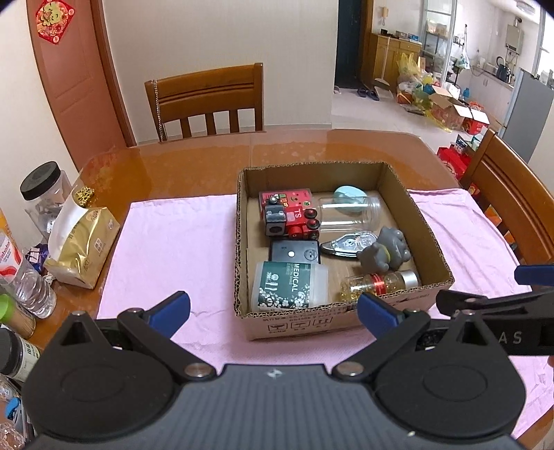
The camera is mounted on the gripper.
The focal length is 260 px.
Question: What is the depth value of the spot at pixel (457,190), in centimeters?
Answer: The depth is 45.7 cm.

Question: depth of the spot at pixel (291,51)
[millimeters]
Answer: The depth is 1594 mm.

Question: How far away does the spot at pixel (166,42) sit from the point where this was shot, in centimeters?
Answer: 140.2 cm from the camera.

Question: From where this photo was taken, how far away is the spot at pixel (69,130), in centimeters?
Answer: The depth is 110.2 cm.

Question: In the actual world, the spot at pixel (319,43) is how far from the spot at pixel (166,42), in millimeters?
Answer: Roughly 1155 mm.

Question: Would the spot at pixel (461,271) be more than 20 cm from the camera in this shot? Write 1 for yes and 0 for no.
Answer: 1

